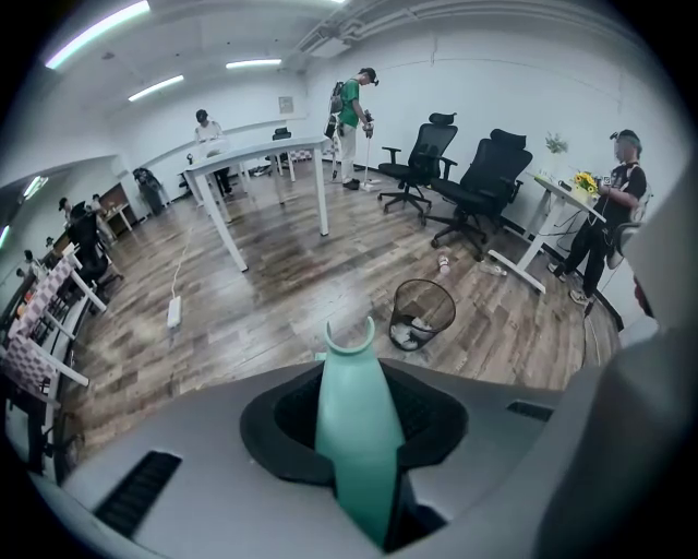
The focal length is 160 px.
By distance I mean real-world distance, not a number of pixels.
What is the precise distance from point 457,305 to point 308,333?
0.841 metres

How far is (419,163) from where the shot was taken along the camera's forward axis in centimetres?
158.1

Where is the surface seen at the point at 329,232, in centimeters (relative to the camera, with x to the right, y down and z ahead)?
(-17.5, -41.1, 139.4)

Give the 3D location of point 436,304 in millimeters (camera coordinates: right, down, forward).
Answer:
(390, 112, 686)

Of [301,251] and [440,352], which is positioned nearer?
[440,352]

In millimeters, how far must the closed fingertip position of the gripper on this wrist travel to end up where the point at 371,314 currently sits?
738

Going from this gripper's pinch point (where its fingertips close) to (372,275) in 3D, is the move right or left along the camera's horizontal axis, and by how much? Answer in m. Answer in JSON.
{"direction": "right", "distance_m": 0.132}

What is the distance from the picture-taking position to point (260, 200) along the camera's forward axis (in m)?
2.112

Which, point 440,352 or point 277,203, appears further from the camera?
point 277,203

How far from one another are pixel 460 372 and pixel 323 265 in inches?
38.66

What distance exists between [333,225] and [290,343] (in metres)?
1.105

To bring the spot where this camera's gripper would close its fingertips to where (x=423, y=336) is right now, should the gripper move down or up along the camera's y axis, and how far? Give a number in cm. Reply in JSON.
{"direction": "down", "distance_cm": 16.3}

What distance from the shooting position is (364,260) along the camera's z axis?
112.5cm

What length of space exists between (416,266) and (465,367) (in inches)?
26.71

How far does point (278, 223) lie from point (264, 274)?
758 mm

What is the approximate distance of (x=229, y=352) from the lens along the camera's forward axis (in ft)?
2.204

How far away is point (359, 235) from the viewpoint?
1.352 m

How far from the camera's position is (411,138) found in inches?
85.85

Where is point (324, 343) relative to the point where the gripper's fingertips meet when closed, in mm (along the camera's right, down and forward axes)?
(-126, 245, 618)

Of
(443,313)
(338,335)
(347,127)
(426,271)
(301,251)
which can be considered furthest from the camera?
(347,127)

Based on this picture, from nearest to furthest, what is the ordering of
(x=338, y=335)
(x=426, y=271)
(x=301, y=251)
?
(x=338, y=335), (x=426, y=271), (x=301, y=251)

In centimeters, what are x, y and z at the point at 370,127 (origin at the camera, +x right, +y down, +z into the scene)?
(24.9, -187.0, 159.0)

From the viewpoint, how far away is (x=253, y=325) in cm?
77.9

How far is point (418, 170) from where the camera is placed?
1.506m

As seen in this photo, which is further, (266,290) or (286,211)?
(286,211)

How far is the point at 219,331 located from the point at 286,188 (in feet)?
8.126

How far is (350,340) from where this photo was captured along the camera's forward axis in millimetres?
741
